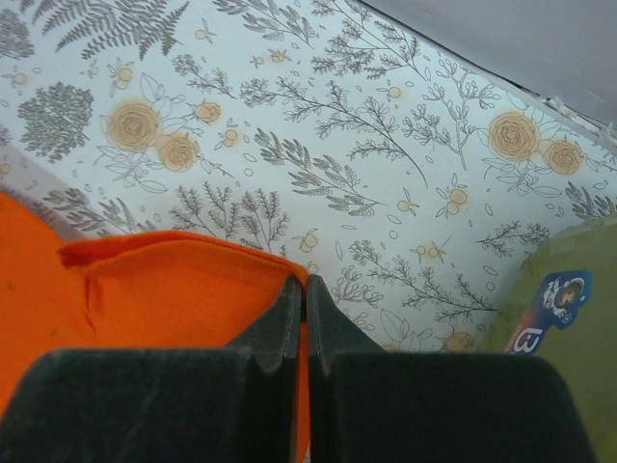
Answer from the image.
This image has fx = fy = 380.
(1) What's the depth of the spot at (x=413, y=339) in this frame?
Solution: 10.6 inches
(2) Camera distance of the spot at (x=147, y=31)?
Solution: 11.7 inches
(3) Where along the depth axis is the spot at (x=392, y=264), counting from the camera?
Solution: 10.8 inches
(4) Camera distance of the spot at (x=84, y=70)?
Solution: 11.5 inches
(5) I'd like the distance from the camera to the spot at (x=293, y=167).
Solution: 11.2 inches
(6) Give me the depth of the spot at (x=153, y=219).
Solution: 10.9 inches
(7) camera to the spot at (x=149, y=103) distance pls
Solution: 11.4 inches
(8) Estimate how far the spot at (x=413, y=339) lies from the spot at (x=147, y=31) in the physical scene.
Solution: 12.3 inches
